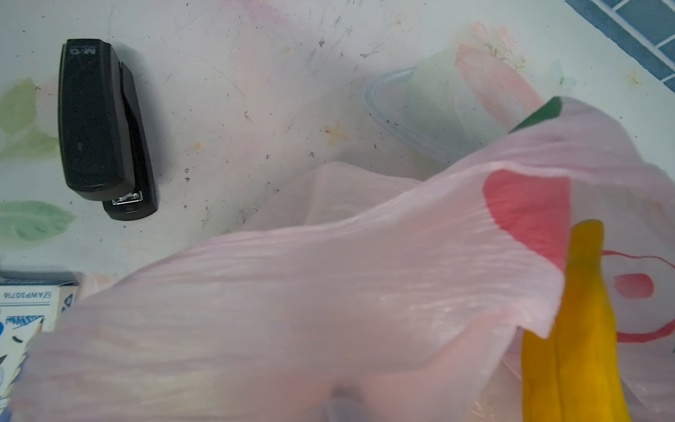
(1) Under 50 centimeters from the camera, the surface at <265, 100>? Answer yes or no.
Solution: yes
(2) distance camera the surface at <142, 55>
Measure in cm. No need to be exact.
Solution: 22 centimeters, roughly.
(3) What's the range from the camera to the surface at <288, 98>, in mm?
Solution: Roughly 242 millimeters from the viewpoint.
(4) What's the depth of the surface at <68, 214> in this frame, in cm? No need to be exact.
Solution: Its depth is about 18 centimeters.
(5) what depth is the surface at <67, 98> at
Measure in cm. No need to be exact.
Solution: Approximately 16 centimeters.
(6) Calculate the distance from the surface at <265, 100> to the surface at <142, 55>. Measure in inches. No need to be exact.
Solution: Estimated: 4 inches.
